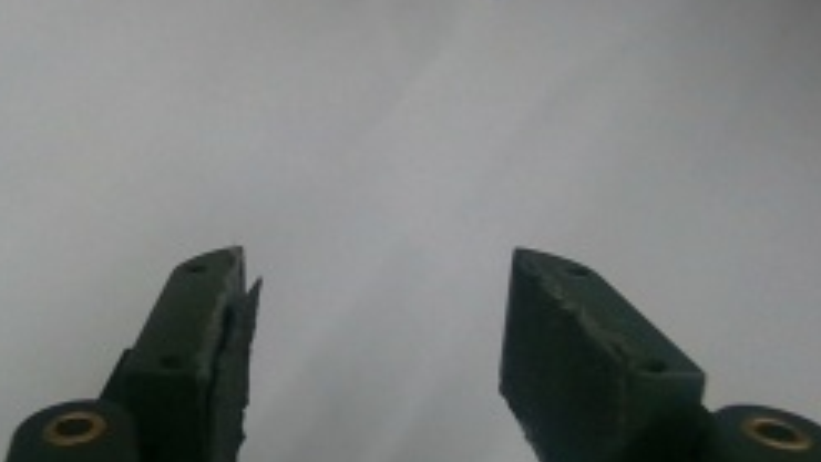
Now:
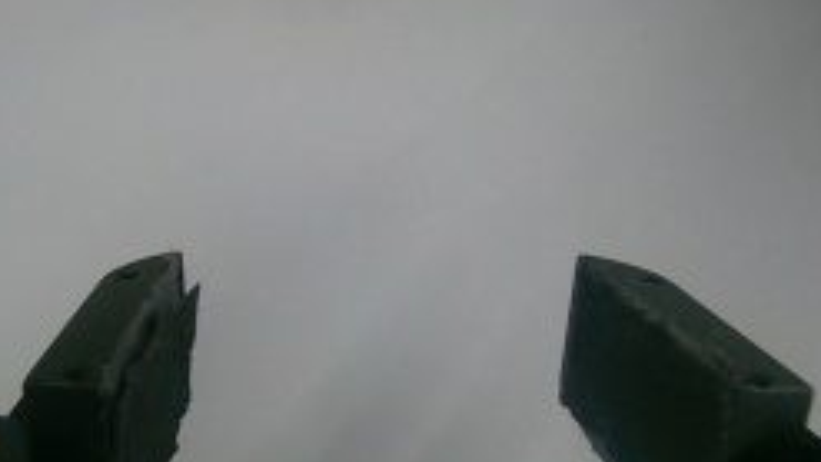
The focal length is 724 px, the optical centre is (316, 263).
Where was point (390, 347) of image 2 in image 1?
[268, 373]
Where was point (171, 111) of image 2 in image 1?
[22, 117]
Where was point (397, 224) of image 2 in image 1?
[277, 230]
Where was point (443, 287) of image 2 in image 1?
[329, 299]
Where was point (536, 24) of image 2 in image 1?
out of view
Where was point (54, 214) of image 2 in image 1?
out of view
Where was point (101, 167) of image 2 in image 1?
out of view
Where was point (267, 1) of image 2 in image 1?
out of view
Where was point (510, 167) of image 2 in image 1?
[403, 157]
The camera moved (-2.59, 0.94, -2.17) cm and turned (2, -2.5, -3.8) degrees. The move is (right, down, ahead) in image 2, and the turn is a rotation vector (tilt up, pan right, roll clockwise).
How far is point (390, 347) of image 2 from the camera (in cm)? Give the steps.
Match in image 1: (268, 373)
Lens distortion: small
With the camera's turn undone = (268, 373) rotated by (-2, 2.5, 3.8) degrees = (291, 396)
Parallax in x = 291 - 390 = -99 px
Pixels from centre = 291 - 316 = -25 px
Depth = (focal length · move right - pixels from centre · move ahead) / parallax = (724 · (-2.59) - (-25) · (-2.17)) / (-99) = (-1875.16 - 54.25) / (-99) = -1929.41 / (-99) = 19.5 cm
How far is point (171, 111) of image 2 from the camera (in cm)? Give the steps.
Match in image 1: (22, 117)
Lens distortion: small
With the camera's turn undone = (22, 117) rotated by (-2, 2.5, 3.8) degrees = (69, 128)
Parallax in x = 69 - 171 = -102 px
Pixels from centre = 69 - 316 = -247 px
Depth = (focal length · move right - pixels from centre · move ahead) / parallax = (724 · (-2.59) - (-247) · (-2.17)) / (-102) = (-1875.16 - 535.99) / (-102) = -2411.15 / (-102) = 23.6 cm
